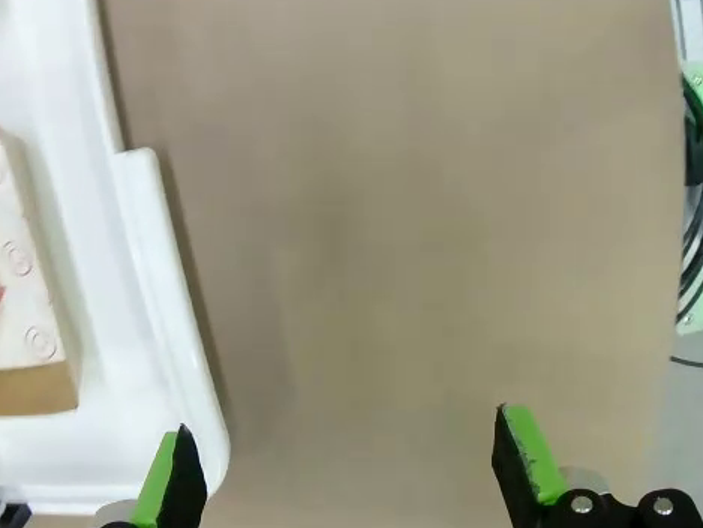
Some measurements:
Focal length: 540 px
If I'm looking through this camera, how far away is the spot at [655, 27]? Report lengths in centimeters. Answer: approx. 21.9 cm
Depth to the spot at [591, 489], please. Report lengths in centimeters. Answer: approx. 10.1 cm
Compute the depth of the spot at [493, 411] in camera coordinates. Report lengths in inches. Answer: approx. 11.0 in
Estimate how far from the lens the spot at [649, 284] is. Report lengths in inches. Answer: approx. 10.3 in
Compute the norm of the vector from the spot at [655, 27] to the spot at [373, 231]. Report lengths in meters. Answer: approx. 0.173 m
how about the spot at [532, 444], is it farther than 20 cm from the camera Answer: no
